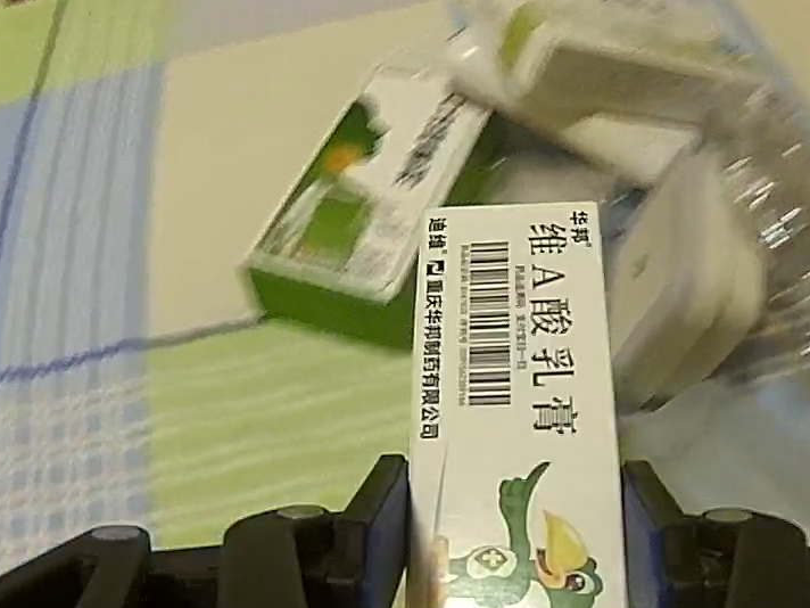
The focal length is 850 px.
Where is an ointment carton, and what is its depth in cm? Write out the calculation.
Pixel: (517, 445)
Edge pixels: (409, 463), (618, 452)
Size in pixels = √((618 - 409)² + (463 - 452)²) = 209 px
Real size ≈ 3.6 cm
Distance from the camera = focal length × real size / size in pixels = 850 × 3.6 / 209 = 14.6 cm
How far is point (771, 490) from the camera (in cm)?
24.2
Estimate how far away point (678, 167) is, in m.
0.25
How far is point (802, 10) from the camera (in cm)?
40.4
